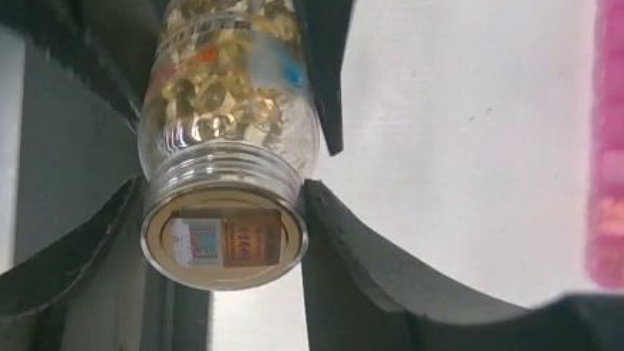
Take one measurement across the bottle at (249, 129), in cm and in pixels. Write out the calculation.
True span ≈ 4.9 cm
Edge pixels: (140, 129), (317, 129)
Apparent span = 317 - 140 = 177 px
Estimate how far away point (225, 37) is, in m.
0.155
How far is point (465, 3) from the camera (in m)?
0.370
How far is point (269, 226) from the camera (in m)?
0.128
